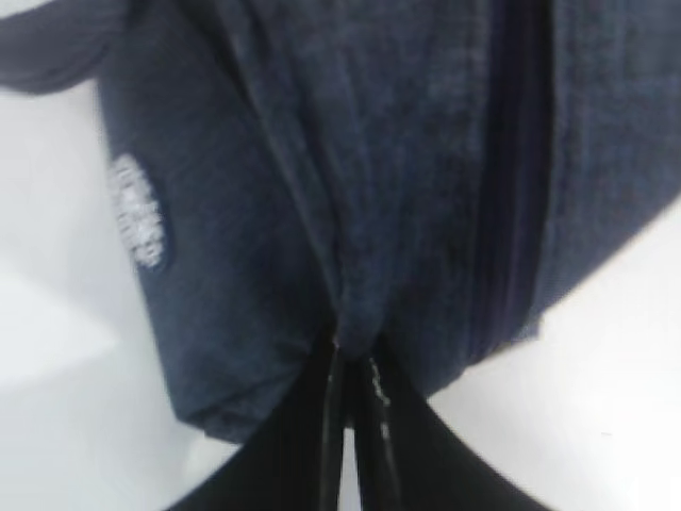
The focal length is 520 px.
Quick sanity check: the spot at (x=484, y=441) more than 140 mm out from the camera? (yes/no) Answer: Yes.
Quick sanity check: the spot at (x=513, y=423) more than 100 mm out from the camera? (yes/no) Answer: Yes.
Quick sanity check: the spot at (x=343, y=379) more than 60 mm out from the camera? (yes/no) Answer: Yes.
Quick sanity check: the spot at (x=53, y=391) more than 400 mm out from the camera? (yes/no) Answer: No.
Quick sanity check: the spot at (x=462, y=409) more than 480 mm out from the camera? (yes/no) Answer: No.
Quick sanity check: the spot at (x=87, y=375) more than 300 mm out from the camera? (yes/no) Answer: No.
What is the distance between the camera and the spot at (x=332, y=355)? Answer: 106 mm.
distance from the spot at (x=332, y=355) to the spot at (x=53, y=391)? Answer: 145 mm.
